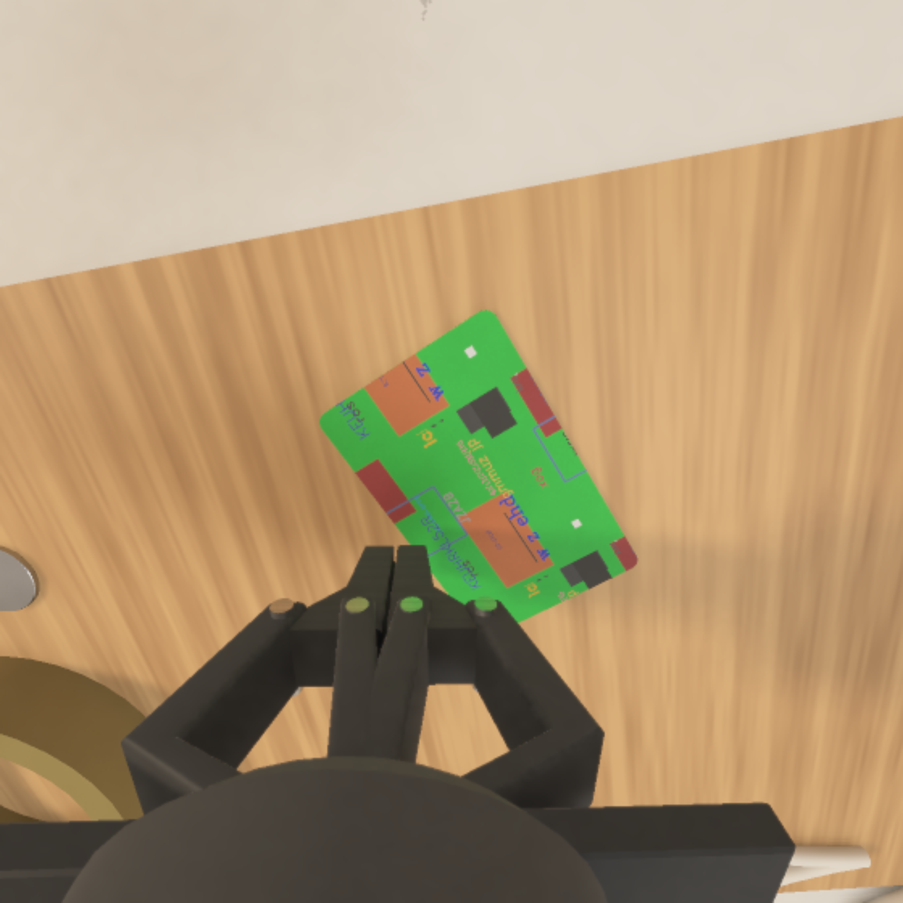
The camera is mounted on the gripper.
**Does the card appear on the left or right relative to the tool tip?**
Right

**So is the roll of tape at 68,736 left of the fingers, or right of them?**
Left

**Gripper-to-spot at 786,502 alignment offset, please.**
10.8 cm right and 1.4 cm up

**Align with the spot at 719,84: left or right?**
Right

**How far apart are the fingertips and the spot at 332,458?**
About 3.5 cm

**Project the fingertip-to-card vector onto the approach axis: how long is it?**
About 1.2 cm

